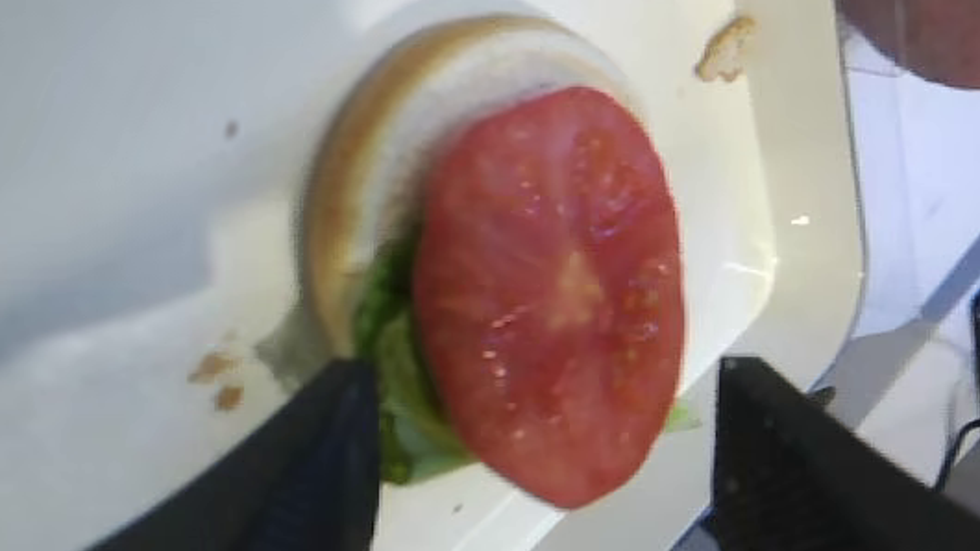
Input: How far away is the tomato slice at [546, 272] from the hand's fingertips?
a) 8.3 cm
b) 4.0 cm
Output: b)
